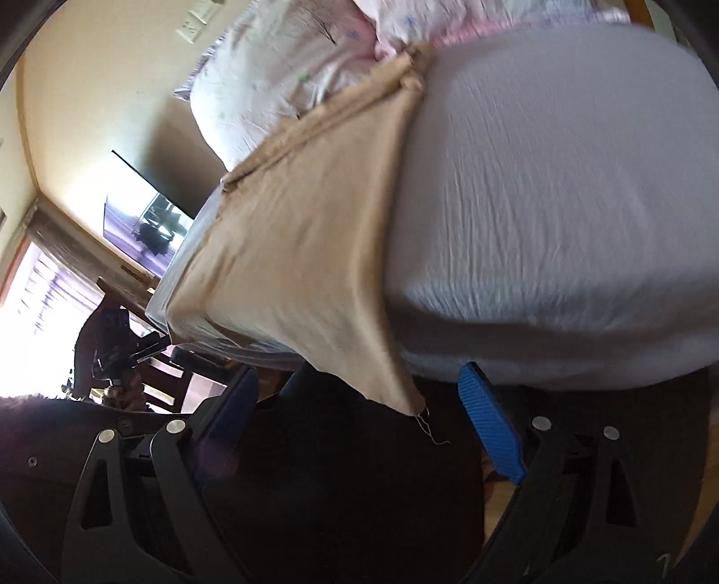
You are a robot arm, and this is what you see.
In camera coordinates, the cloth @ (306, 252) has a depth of 17 cm.
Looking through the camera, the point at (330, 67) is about 37 cm away.
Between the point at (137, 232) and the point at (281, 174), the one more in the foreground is the point at (281, 174).
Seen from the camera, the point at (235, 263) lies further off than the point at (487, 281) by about 15 cm.
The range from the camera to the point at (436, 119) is 17 cm.
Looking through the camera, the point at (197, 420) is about 7 cm away.
